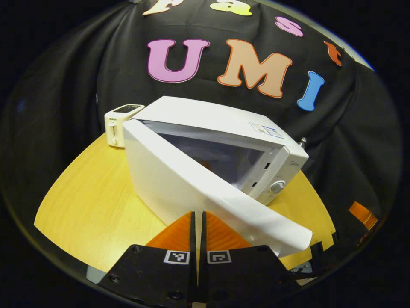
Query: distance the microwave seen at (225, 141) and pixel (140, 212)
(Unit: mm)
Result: roughly 311mm
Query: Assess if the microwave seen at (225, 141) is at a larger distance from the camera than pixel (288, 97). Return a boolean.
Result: false
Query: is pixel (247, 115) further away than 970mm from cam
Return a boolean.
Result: false
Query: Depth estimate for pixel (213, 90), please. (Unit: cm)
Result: roughly 62.8cm
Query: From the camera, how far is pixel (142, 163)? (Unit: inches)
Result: roughly 8.4in
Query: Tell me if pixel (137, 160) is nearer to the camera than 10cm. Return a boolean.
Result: false
